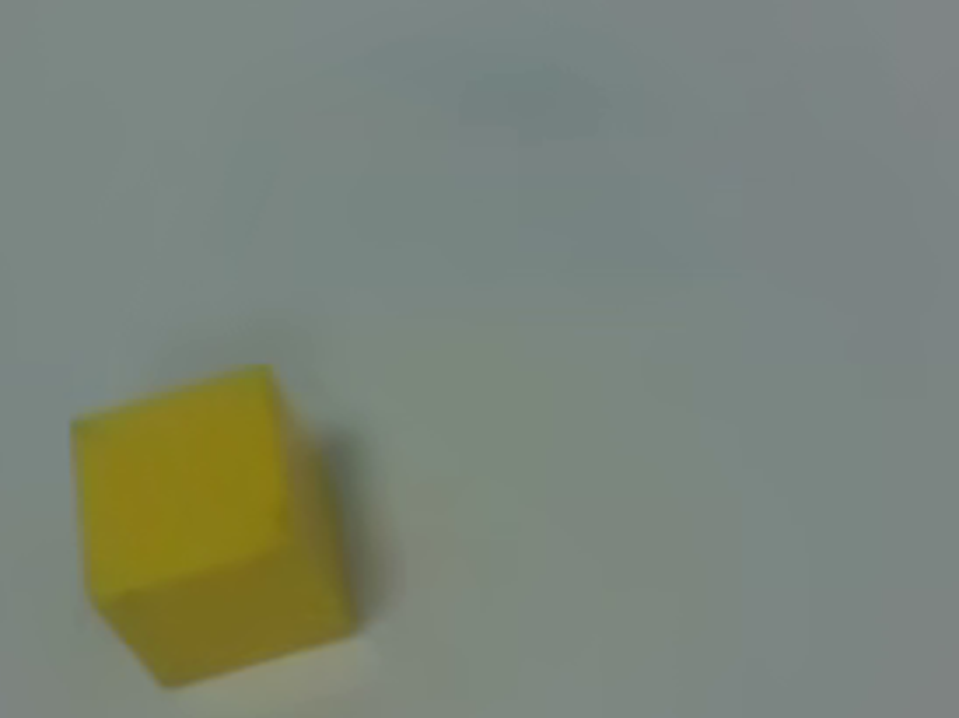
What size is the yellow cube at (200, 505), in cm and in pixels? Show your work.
True span ≈ 5.8 cm
Edges: (168, 389), (246, 666)
Span in pixels = √((246 - 168)² + (666 - 389)²) = 288 px
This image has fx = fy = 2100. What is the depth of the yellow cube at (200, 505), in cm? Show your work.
Distance = focal length · true span / span in pixels = 2100 · 5.8 / 288 = 42.3 cm
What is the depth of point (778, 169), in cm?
46.5
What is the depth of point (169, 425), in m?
0.403
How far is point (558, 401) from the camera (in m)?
0.443
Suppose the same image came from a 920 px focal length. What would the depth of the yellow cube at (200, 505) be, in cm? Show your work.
Distance = focal length · true span / span in pixels = 920 · 5.8 / 288 = 18.5 cm
